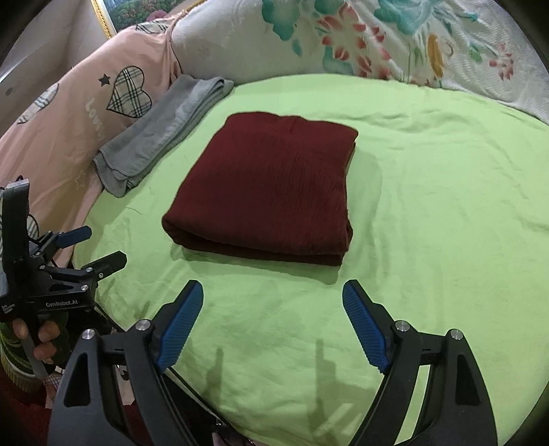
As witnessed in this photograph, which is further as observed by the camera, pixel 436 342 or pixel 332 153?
pixel 332 153

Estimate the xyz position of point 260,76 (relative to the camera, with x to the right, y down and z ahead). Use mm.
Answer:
(-41, -477, 538)

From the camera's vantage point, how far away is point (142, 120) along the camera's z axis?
1.805ft

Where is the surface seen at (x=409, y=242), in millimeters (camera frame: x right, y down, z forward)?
(151, 13, 205)

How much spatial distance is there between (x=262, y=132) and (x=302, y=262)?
194 millimetres

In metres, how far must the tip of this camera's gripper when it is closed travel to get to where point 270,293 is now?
0.095

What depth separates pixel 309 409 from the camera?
0.139 meters

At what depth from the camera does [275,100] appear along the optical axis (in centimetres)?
45.9

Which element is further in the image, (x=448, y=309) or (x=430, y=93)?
(x=430, y=93)

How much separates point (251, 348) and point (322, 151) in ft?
0.765

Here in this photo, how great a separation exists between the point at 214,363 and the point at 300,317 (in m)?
0.103

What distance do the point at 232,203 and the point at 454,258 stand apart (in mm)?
257

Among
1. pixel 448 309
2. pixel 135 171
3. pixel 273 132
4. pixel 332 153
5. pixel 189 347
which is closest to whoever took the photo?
pixel 448 309

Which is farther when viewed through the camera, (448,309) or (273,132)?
(273,132)

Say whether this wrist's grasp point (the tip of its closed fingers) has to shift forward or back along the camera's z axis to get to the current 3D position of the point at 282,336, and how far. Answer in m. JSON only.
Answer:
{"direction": "forward", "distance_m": 0.060}

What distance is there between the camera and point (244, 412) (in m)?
0.149

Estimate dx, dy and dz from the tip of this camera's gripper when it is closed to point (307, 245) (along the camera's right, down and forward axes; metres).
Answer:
(0.030, -0.023, 0.063)

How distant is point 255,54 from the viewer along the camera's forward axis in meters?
0.472

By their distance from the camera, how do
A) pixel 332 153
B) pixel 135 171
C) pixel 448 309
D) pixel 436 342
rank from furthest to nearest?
1. pixel 135 171
2. pixel 332 153
3. pixel 448 309
4. pixel 436 342

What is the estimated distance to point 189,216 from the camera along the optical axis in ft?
0.766

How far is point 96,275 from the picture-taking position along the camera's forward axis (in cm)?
13.7

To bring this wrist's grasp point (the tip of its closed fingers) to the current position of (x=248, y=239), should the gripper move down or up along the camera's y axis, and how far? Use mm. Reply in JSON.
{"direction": "up", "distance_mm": 28}

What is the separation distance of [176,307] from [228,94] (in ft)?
2.209

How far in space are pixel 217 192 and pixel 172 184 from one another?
22.5cm

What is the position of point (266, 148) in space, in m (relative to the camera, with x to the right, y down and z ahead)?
(-0.009, -0.105, 0.259)

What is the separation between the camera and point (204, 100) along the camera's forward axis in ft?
1.748

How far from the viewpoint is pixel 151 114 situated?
56.3 centimetres
